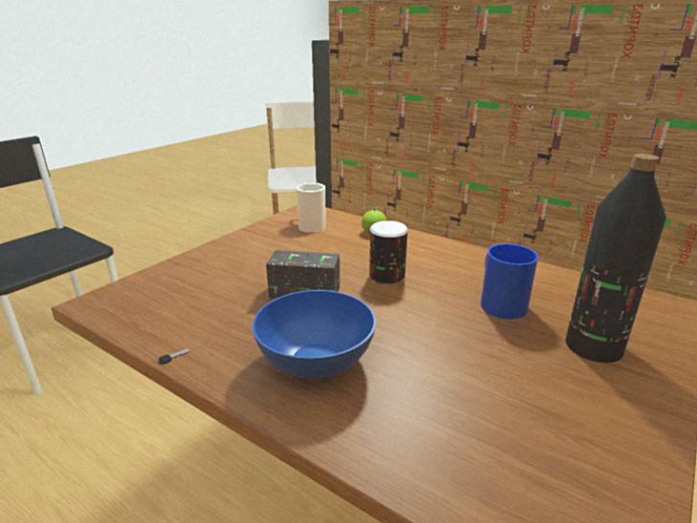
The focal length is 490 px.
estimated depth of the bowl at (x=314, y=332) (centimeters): 79.9
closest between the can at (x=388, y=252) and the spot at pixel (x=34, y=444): can at (x=388, y=252)
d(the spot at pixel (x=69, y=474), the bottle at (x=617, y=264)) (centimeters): 165.5
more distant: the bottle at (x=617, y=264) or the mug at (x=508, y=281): mug
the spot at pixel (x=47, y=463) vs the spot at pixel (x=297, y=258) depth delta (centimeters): 66.2
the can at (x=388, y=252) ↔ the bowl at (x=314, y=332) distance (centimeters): 23.2
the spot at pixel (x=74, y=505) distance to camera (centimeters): 143.6
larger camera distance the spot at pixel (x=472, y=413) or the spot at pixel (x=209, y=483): spot at pixel (x=209, y=483)
